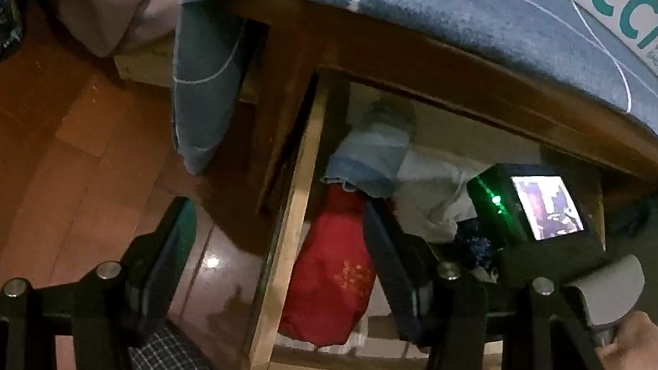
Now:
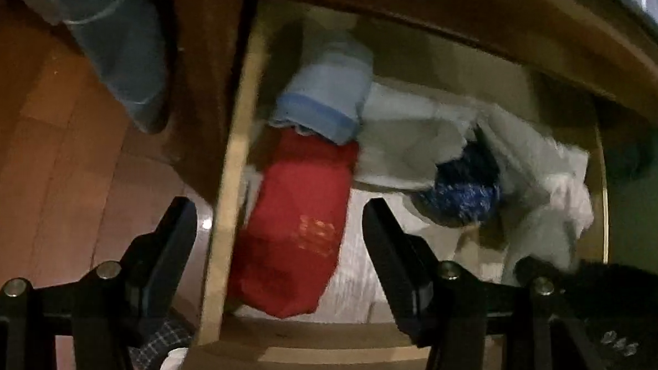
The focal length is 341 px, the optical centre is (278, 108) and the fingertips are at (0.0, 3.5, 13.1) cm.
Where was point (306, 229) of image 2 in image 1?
[347, 272]
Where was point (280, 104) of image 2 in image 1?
[331, 163]
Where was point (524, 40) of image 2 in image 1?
[539, 124]
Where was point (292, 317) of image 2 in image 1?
[329, 347]
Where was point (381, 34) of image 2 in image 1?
[419, 109]
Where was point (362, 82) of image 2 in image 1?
[400, 149]
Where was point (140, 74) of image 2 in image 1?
[212, 126]
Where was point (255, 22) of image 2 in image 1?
[317, 94]
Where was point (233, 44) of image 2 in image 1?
[298, 110]
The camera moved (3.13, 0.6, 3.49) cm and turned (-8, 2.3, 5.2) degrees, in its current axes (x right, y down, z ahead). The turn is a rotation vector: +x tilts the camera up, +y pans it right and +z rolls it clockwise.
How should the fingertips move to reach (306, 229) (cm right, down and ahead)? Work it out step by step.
Same point in image 1: (347, 272)
Lens distortion: too large to triangulate
Depth by eye ~ 19.9 cm
Right of the camera ~ 1.7 cm
Down from the camera ~ 7.4 cm
Offset = (right, down, depth) - fingertips = (1.7, 7.4, 19.9) - (0.0, 3.5, 13.1) = (1.7, 3.9, 6.8) cm
Between the fingers? no
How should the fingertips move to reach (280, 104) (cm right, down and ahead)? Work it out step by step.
Same point in image 1: (331, 163)
Lens distortion: small
With the camera's turn undone = (331, 163) rotated by (8, -2.3, -5.2) degrees = (319, 111)
Disparity in x = 319 - 280 = 39 px
Pixels from centre = 319 - 278 = 41 px
Depth = (focal length * move right - pixels from centre * move ahead) / disparity = (341 * 3.13 - 41 * 3.49) / 39 = (1067.33 - 143.09) / 39 = 924.24 / 39 = 23.7 cm
Right of the camera = (x - centre x) * depth / focal length = (280 - 278) * 23.7 / 341 = 0.1 cm
Down from the camera = (y - centre y) * depth / focal length = (104 - 108) * 23.7 / 341 = -0.3 cm
Offset = (right, down, depth) - fingertips = (0.1, -0.3, 23.7) - (0.0, 3.5, 13.1) = (0.1, -3.8, 10.6) cm
Between the fingers? no
